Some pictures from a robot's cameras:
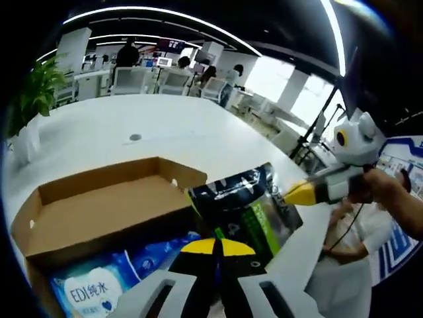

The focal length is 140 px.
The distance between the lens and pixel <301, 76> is 9.8 ft.
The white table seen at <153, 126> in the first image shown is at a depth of 1.5 ft.
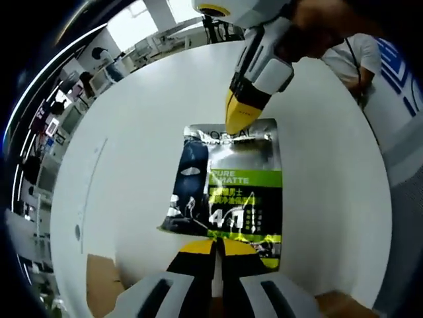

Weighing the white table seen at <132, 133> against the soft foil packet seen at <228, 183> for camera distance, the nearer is the soft foil packet.
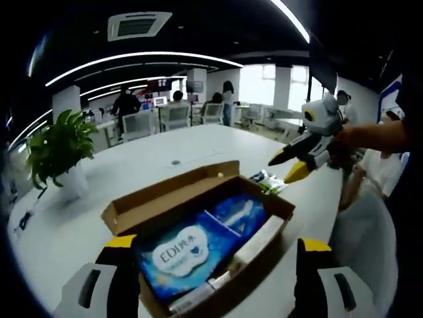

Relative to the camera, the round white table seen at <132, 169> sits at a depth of 1.7 ft.
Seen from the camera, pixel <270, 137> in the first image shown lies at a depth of 10.9 ft.
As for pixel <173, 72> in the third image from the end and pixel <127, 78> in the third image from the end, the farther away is pixel <173, 72> in the third image from the end.
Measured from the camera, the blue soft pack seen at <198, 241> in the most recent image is 0.7 ft away.
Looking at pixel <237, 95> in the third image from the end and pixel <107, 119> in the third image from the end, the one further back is pixel <237, 95> in the third image from the end.
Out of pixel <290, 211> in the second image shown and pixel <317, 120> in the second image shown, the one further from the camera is pixel <317, 120> in the second image shown.
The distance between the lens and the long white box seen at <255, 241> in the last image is 0.7 ft.
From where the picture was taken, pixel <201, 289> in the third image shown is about 0.5 ft away.
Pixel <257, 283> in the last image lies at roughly 0.6 ft from the camera.
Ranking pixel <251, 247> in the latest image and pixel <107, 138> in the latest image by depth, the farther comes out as pixel <107, 138> in the latest image.
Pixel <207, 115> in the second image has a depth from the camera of 0.7 ft.
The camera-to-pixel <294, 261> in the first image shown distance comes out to 0.8 ft.
